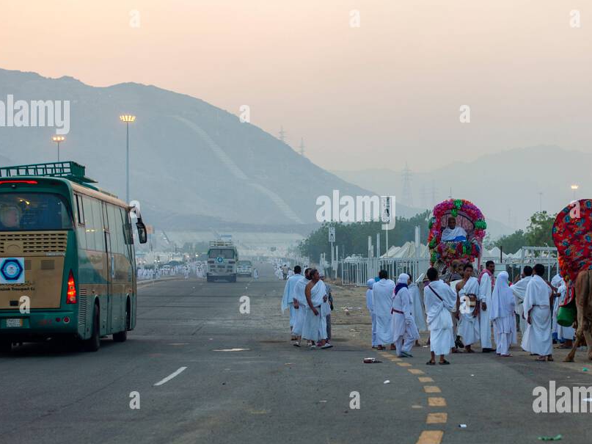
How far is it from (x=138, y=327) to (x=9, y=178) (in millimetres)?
11047

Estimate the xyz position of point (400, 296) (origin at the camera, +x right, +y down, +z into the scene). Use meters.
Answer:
(2.08, 1.49, 20.64)

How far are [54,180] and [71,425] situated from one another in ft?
31.1

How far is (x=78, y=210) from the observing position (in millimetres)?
20743

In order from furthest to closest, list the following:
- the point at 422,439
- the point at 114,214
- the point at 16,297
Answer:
the point at 114,214, the point at 16,297, the point at 422,439

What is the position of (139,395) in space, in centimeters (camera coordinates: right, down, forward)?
(-212, 236, 1425)

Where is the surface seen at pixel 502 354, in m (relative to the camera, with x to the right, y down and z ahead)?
(4.25, 2.74, 21.24)

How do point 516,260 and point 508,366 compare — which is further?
point 516,260

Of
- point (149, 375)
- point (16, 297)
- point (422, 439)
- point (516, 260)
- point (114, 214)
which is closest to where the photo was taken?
point (422, 439)

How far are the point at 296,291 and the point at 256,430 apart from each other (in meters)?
12.5

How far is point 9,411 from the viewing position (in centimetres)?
1290

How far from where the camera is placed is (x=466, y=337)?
2242 centimetres

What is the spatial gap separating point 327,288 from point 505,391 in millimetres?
9837

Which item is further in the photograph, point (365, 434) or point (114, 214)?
point (114, 214)

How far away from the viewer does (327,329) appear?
925 inches

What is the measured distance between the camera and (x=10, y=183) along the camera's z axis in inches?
801

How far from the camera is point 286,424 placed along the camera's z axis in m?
11.2

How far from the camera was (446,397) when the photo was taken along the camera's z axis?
44.3ft

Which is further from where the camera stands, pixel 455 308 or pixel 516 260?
pixel 516 260

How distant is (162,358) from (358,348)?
5328mm

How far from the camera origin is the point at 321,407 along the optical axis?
12.6 m

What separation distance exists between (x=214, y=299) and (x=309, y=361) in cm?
3180

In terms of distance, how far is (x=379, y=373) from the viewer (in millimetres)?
17009
